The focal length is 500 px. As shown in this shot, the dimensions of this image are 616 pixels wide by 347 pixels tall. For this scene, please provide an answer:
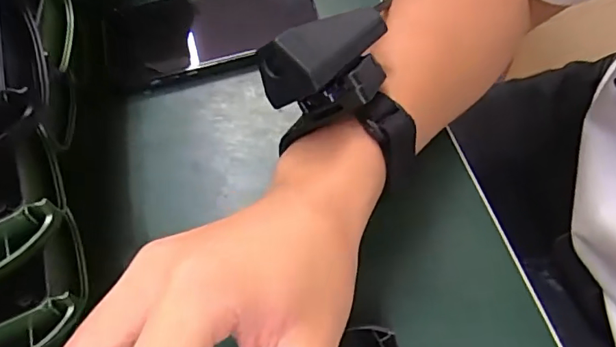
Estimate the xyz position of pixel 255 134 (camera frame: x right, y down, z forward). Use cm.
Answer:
(-3.7, -2.6, 33.7)

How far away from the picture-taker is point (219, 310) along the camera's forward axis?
16.1cm

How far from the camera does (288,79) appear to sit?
0.736ft

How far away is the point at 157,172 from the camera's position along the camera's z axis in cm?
32.4

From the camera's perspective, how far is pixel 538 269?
456mm

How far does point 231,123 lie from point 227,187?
4.8 centimetres

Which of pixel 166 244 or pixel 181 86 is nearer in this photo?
pixel 166 244

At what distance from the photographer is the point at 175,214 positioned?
31.6 cm

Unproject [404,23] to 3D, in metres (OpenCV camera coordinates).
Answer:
(0.056, -0.088, 0.297)

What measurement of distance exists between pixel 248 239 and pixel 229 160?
153 mm

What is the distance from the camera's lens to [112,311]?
0.168m

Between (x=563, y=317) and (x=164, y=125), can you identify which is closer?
(x=164, y=125)

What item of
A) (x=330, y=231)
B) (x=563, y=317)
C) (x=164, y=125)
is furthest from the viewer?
(x=563, y=317)

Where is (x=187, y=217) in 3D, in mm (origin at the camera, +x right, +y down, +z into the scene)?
(-79, 28, 316)

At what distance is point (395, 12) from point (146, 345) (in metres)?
0.234

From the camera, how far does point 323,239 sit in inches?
7.94

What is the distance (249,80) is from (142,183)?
4.16 inches

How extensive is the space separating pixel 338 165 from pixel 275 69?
5.3 centimetres

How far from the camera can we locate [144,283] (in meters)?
0.171

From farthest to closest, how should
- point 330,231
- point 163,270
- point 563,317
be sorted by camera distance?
point 563,317
point 330,231
point 163,270

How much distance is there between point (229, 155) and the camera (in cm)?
33.3

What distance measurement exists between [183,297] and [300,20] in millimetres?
337
